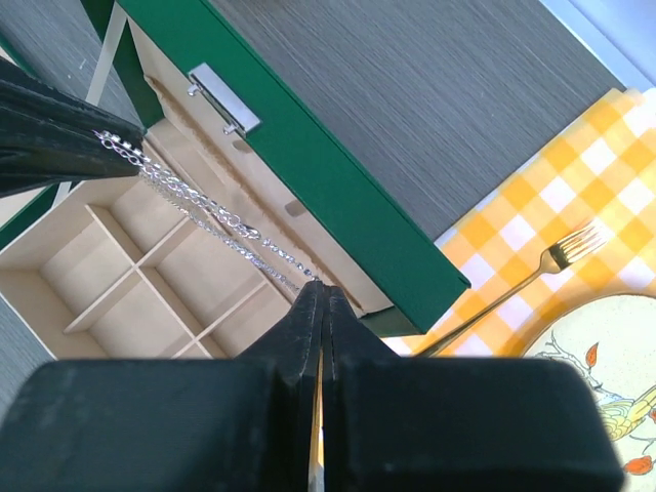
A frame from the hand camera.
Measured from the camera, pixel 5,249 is 31 cm away.
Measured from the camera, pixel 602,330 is 35 cm away.
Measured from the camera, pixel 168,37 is 16 cm away.
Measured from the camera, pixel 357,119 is 38 cm away.
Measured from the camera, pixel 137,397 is 3 cm away.
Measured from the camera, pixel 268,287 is 36 cm away.
